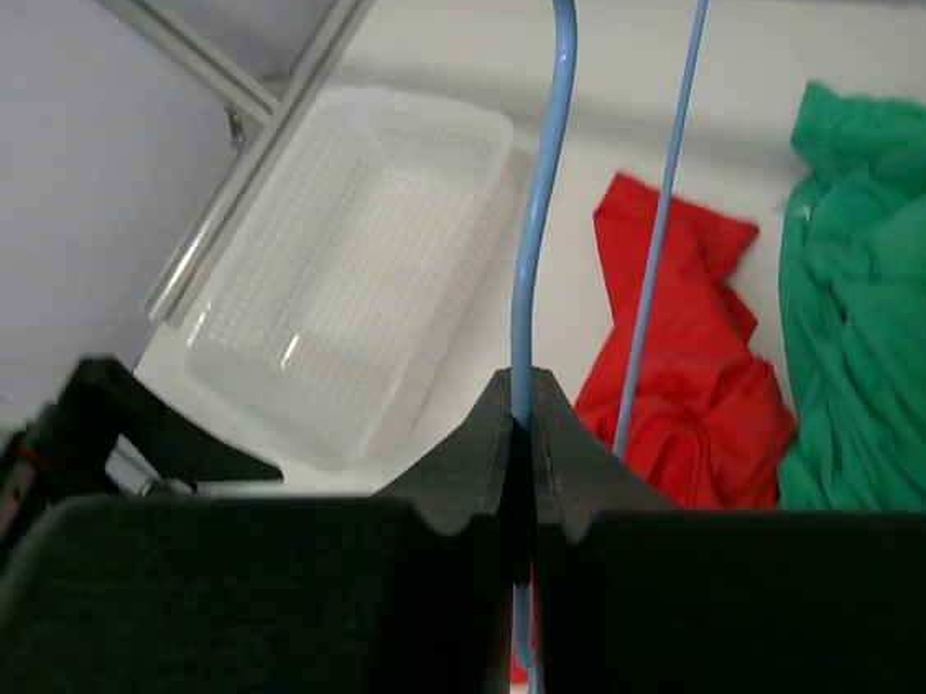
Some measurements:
**Question:** Seen from the wrist camera, is moving the red cloth seen at [711, 431] toward the white perforated plastic basket seen at [319, 331] a move to the right or to the left?
Options: left | right
**Answer:** left

**Question:** Okay, so there's the white perforated plastic basket seen at [319, 331]. Is the red cloth seen at [711, 431] farther from the camera than that, or closer?
Options: farther | closer
**Answer:** closer

